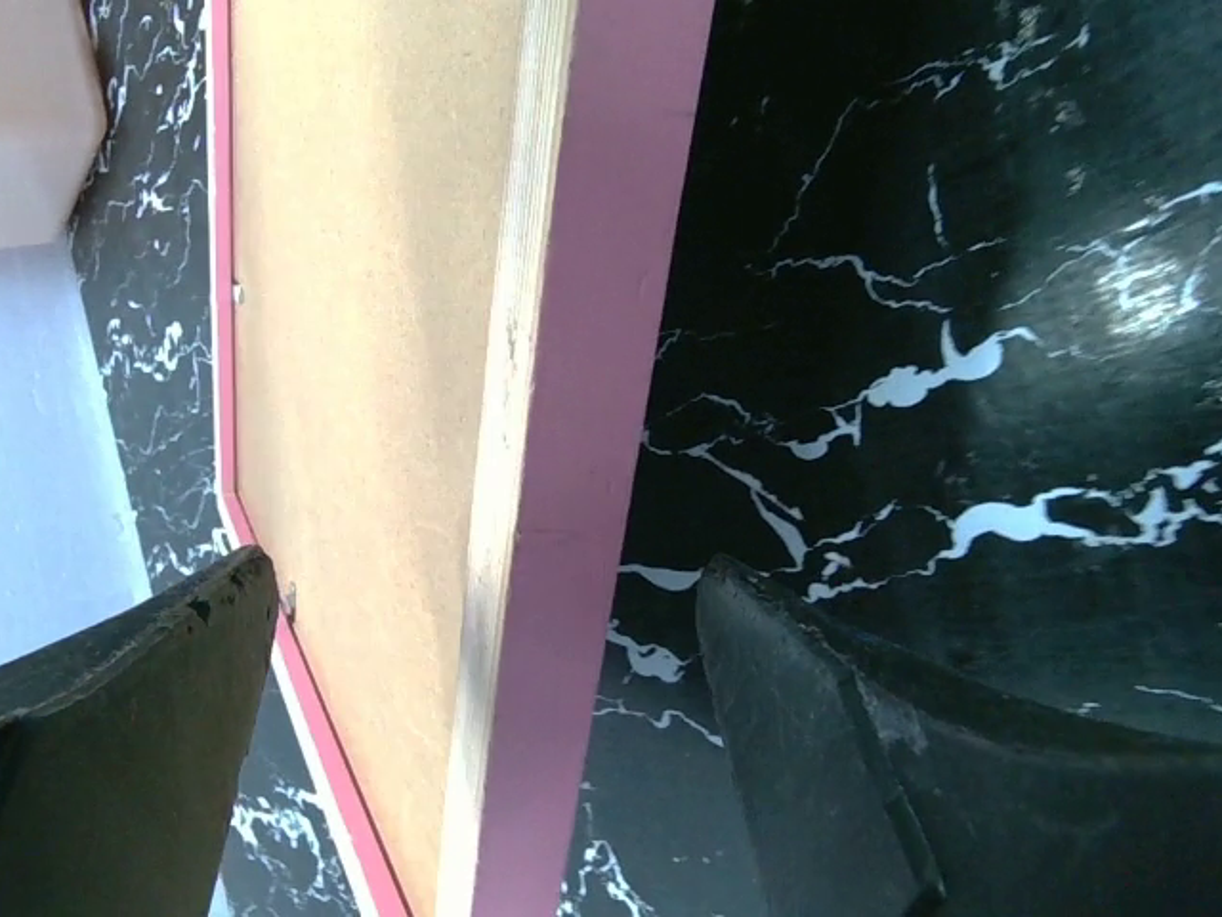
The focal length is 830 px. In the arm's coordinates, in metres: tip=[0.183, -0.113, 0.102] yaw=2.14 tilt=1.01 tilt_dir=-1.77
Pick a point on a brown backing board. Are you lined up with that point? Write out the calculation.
Brown backing board: pixel (375, 81)
Going straight down, the gripper lands at: (762, 477)
Offset right in the image: about -0.078 m
Offset up in the image: about 0.096 m
Image right, in the arm's axes = (cos(yaw), sin(yaw)) = (cos(2.14), sin(2.14)) = (-0.539, 0.842)
Image up, in the arm's axes = (-sin(yaw), cos(yaw)) = (-0.842, -0.539)
Move = offset right * image right + offset up * image up = -0.078 * (-0.539, 0.842) + 0.096 * (-0.842, -0.539) = (-0.039, -0.117) m
Target = tip + move = (0.183, -0.113) + (-0.039, -0.117) = (0.144, -0.230) m
Distance to move = sqrt((-0.039)^2 + (-0.117)^2) = 0.123 m
Lined up (within 0.02 m)? 0.123 >= 0.02, so no
